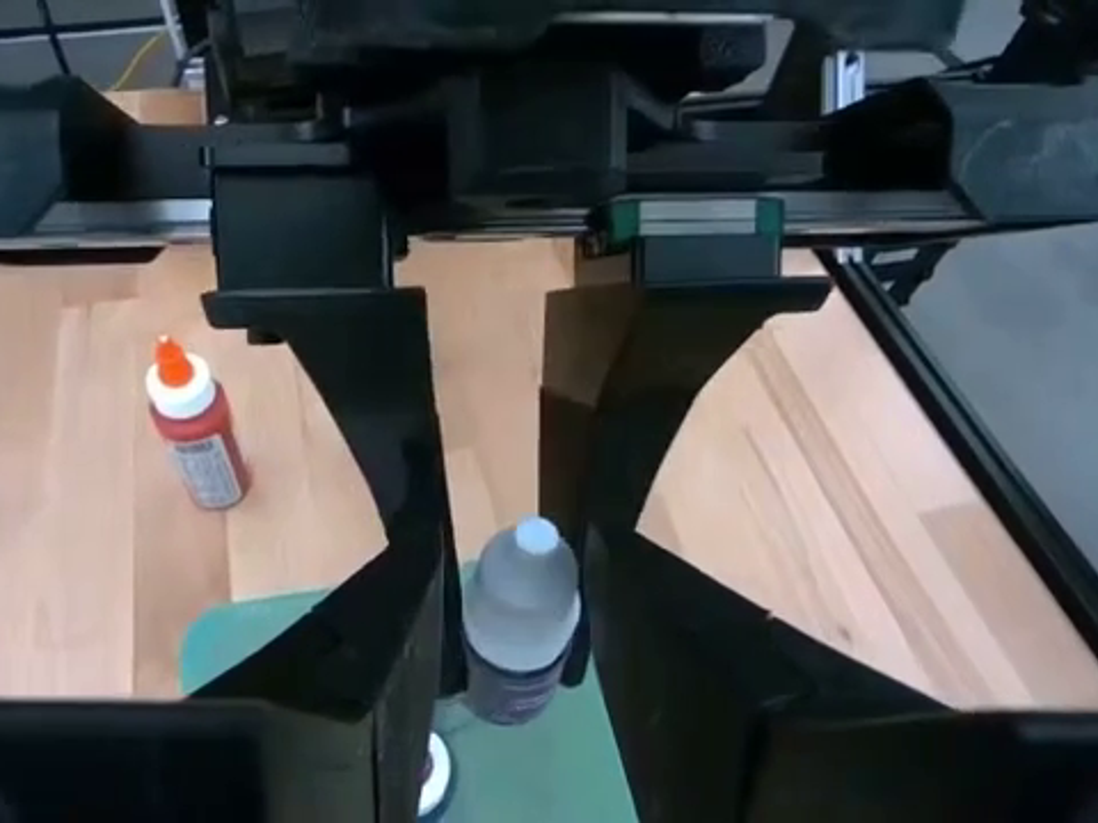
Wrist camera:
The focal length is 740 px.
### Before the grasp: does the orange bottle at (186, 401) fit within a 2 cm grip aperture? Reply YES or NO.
NO

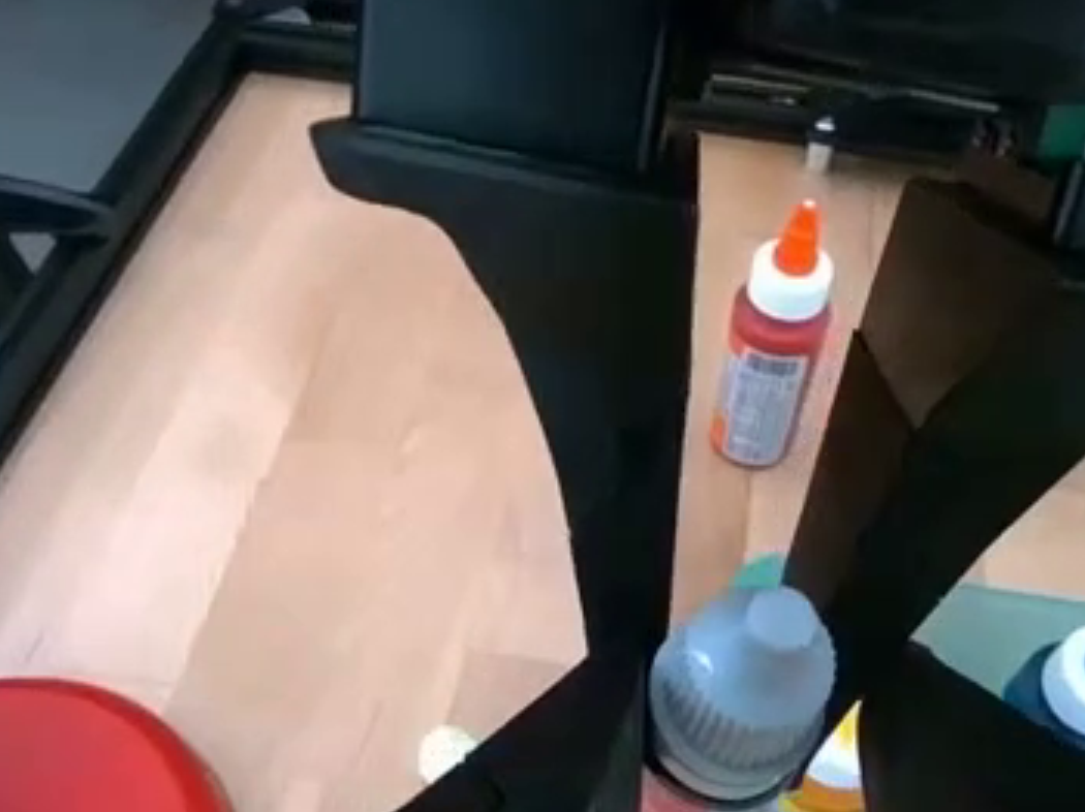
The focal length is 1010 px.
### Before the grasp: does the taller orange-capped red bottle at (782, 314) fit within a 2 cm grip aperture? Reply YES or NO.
NO

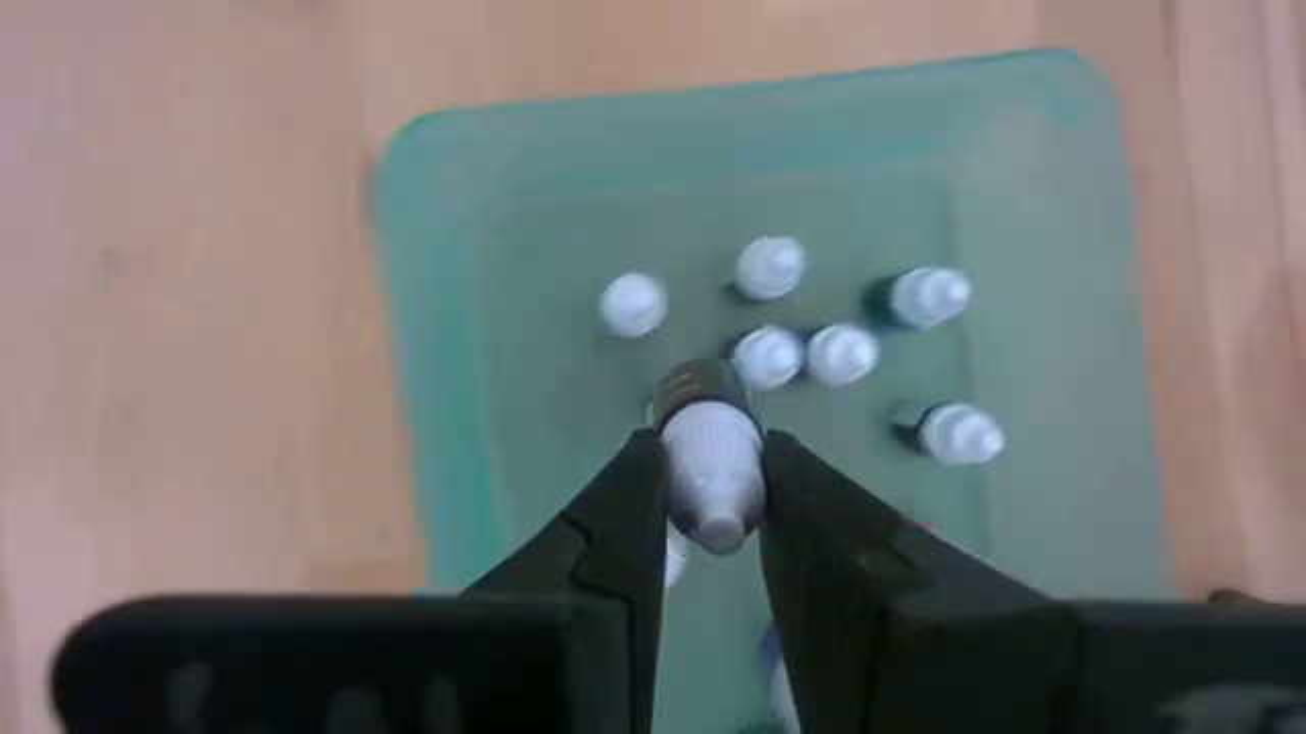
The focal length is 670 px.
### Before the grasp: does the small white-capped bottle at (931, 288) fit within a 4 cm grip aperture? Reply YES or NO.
YES

